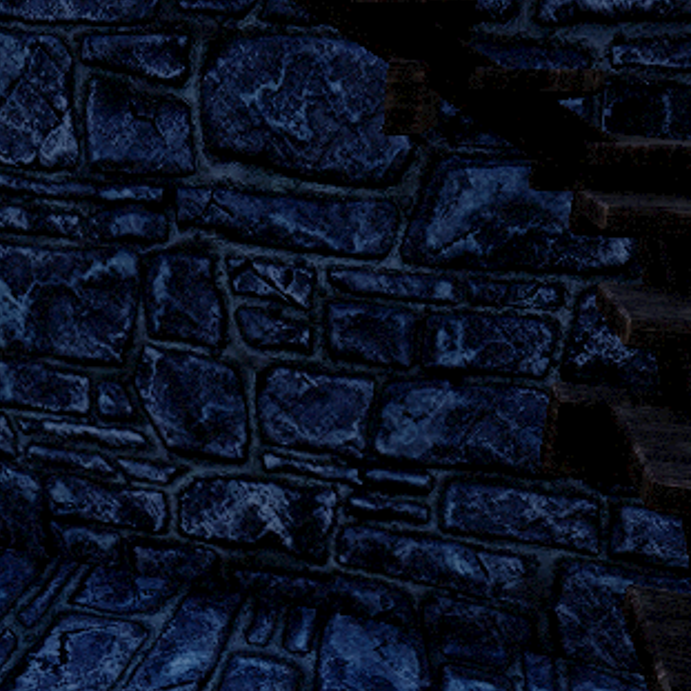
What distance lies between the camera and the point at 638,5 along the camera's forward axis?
3.66 m

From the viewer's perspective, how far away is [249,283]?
171 inches

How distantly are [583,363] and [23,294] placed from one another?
3553 mm

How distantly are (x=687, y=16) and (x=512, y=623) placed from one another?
3601mm

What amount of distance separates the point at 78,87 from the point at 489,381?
3.02 metres

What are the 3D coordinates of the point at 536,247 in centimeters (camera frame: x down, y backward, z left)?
(-53, -406, -101)

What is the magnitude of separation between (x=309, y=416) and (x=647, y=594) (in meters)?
3.34

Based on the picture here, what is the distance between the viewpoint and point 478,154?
3.95 m

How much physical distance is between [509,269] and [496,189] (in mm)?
449

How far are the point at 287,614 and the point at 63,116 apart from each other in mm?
3607

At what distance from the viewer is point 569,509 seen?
177 inches

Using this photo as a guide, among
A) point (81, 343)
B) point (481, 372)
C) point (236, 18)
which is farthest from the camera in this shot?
point (81, 343)

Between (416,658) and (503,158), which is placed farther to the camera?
(416,658)

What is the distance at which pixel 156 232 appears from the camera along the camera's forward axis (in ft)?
14.2

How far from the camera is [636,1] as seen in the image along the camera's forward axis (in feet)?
12.0

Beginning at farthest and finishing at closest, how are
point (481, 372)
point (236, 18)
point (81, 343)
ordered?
1. point (81, 343)
2. point (481, 372)
3. point (236, 18)

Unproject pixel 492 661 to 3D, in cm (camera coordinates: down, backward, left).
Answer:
(202, -472, -90)

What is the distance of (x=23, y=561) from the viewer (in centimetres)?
514

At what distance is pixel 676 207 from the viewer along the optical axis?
174 centimetres

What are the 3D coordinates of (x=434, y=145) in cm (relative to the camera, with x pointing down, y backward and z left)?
(-109, -397, -46)

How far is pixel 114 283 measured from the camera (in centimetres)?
447

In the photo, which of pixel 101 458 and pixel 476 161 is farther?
pixel 101 458
